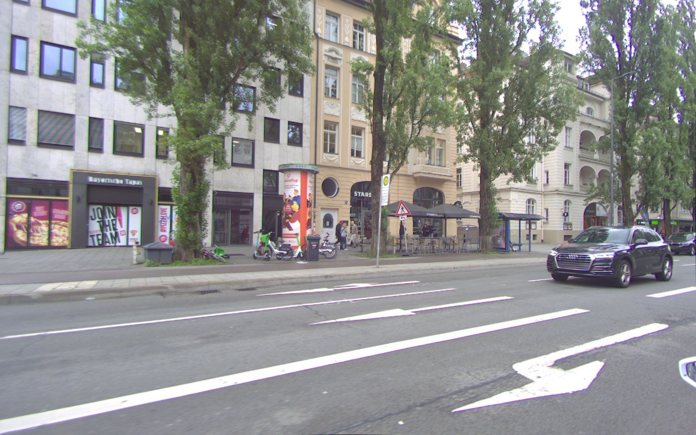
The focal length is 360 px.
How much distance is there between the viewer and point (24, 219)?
57.0ft

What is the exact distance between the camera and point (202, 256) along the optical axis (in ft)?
46.1

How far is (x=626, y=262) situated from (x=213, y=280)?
11.3 metres

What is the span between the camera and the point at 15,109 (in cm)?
1724

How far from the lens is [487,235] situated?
23046 mm

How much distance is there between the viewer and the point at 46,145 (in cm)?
1777

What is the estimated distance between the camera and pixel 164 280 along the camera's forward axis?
28.9 feet

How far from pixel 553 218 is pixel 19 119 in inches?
1710

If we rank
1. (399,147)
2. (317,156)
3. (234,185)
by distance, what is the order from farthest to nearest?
(317,156), (234,185), (399,147)

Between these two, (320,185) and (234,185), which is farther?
(320,185)

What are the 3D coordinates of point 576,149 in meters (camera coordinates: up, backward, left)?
(7.68, -40.56, -25.66)

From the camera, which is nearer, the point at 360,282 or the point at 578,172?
the point at 360,282

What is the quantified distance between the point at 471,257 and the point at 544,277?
5.59 m

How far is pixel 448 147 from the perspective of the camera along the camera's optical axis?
32.1 meters

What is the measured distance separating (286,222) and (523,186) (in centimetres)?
3015

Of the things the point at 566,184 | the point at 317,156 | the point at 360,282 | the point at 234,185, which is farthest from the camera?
the point at 566,184

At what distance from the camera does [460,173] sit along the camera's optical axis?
43.2 meters

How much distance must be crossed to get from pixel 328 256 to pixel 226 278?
7200 millimetres

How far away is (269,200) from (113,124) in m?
9.40

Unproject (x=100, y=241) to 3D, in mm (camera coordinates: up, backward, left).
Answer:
(-1105, -19175, 13441)

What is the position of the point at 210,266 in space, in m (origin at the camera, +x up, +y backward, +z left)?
(-1.52, -12.11, 4.74)

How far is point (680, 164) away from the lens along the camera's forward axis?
42253 mm

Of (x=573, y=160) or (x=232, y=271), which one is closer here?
(x=232, y=271)
